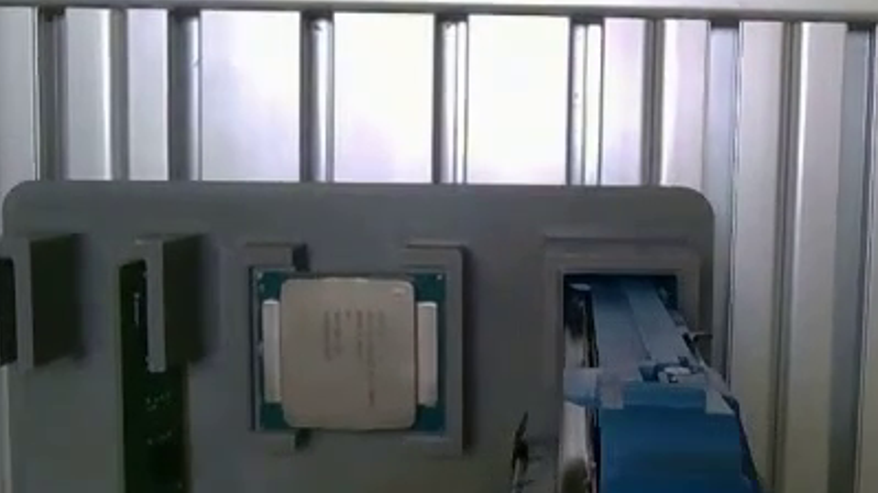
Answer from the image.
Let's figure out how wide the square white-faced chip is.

around 3.7 centimeters

